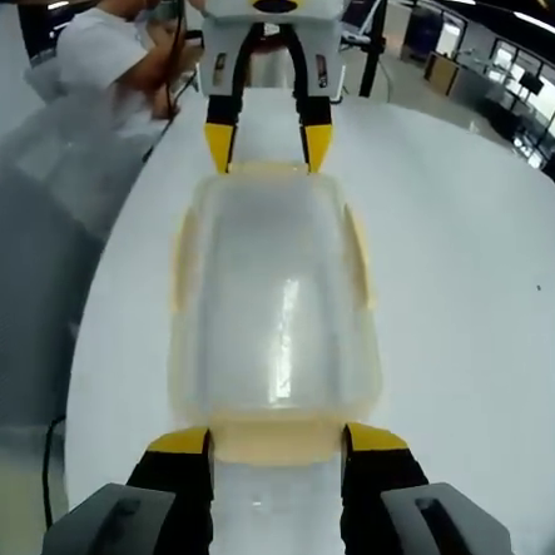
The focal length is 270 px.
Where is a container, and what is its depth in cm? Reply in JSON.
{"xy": [273, 306], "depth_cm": 19.5}
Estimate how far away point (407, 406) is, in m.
0.194
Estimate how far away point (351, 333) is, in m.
0.193
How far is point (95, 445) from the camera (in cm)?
17.1
